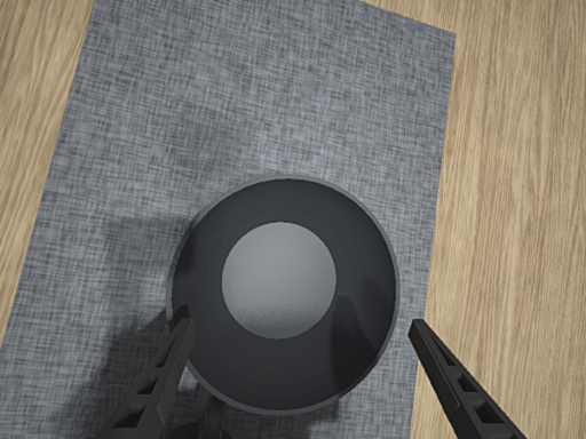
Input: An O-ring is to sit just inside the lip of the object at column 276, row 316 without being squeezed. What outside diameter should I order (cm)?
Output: 12
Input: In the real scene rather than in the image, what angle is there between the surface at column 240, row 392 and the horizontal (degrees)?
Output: 76
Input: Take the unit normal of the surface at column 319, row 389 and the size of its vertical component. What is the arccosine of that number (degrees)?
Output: 74
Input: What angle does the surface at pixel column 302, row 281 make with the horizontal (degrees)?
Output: 0
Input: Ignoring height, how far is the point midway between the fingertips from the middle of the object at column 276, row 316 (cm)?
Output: 1
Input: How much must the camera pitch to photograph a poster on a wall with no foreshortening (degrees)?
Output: 78
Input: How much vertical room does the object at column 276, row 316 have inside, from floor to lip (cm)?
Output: 4
